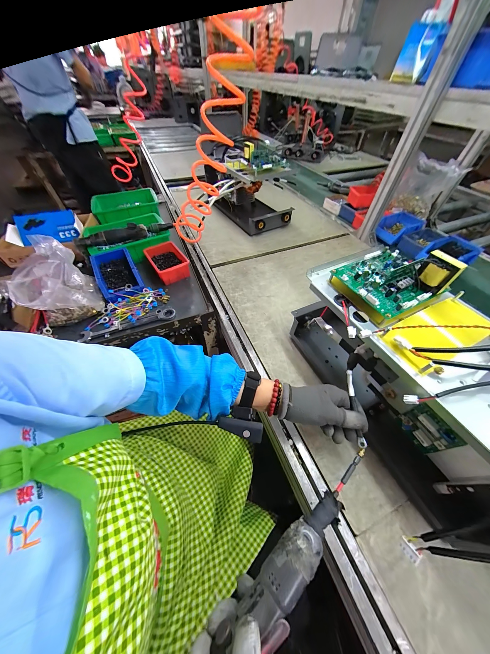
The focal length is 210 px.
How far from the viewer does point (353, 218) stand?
0.908m

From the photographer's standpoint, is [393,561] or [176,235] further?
[176,235]

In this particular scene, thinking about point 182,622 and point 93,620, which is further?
point 182,622

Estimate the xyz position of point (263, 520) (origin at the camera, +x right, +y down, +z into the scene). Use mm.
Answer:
(37, 400, 430)

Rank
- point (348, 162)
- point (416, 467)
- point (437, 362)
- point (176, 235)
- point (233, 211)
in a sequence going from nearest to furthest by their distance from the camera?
point (437, 362) → point (416, 467) → point (176, 235) → point (233, 211) → point (348, 162)

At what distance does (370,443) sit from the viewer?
38.1 cm

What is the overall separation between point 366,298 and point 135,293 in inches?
21.30

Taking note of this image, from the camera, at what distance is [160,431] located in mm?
466

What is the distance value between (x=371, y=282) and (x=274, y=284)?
0.344 m

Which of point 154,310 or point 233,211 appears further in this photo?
point 233,211

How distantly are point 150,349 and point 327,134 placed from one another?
6.711 ft

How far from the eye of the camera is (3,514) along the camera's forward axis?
0.138 meters

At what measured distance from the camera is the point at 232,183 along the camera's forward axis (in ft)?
2.551

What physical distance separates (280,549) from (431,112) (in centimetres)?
98.0

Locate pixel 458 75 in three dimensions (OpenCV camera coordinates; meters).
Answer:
(0.515, -0.607, 0.499)

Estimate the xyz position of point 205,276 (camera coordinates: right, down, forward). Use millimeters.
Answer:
(-129, -166, 682)

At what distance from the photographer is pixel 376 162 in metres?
1.687

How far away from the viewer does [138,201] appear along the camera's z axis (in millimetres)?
864

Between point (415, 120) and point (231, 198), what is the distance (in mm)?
625

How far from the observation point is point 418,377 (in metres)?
0.272

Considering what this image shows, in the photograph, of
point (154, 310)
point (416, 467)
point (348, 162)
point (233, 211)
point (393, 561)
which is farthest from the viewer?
point (348, 162)

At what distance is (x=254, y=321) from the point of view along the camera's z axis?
0.561 m

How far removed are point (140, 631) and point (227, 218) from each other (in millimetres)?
1017
